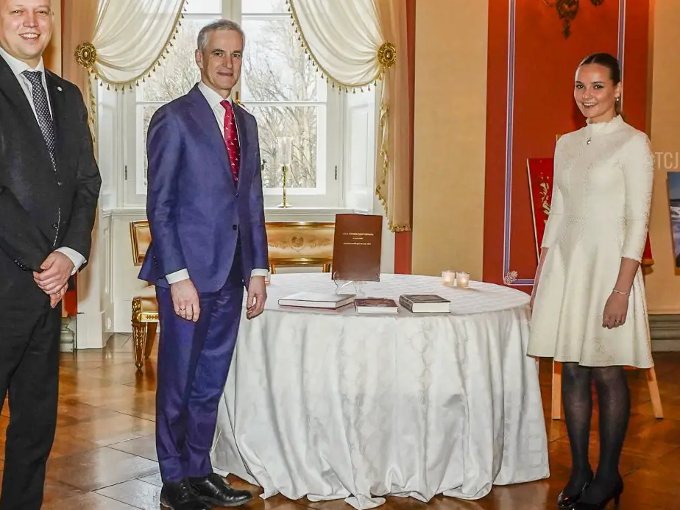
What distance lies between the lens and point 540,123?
19.4ft

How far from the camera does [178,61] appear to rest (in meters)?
6.20

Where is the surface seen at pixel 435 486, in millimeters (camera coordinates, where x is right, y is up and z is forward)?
(331, -805, 3174)

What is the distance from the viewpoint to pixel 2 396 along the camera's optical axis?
2.42 m

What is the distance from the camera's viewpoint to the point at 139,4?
5.58 metres

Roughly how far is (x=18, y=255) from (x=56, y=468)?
149cm

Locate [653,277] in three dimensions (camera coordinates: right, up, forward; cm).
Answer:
(207, -15, 609)

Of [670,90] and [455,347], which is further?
[670,90]

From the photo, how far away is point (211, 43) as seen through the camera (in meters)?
2.91

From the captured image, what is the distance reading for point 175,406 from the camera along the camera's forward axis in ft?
9.83

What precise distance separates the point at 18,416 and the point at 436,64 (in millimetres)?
3941

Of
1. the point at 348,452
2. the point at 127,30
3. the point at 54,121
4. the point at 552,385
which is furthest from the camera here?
the point at 127,30

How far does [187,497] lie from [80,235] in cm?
105

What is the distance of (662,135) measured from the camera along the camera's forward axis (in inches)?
235

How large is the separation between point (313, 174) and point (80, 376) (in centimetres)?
222

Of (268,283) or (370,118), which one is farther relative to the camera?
(370,118)

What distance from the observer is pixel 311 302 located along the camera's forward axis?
3211 millimetres

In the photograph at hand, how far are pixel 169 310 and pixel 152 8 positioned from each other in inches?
126

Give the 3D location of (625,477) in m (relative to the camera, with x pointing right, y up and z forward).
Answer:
(1.10, -0.86, 3.56)

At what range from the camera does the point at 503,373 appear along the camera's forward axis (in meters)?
3.28

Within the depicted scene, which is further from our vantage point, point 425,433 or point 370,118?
point 370,118

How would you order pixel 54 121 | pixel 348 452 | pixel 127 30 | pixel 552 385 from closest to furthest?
pixel 54 121 < pixel 348 452 < pixel 552 385 < pixel 127 30

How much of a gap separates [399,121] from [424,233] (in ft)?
2.41
